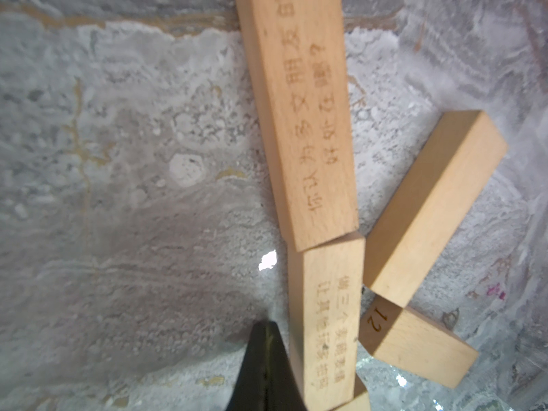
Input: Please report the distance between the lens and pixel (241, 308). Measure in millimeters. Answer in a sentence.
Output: From the viewpoint of this photo, pixel (241, 308) is 91 mm away.
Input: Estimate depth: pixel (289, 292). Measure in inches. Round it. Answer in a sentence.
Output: The camera sees pixel (289, 292) at a depth of 4 in.
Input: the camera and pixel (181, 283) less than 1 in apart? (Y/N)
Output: N
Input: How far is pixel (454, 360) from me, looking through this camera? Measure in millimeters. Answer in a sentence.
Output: In this image, the depth of pixel (454, 360) is roughly 128 mm.
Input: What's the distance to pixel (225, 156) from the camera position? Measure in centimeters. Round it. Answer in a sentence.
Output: The estimated depth of pixel (225, 156) from the camera is 7 cm.
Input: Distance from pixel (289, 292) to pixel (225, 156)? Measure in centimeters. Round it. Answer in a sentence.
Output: The vector from pixel (225, 156) to pixel (289, 292) has a length of 6 cm.
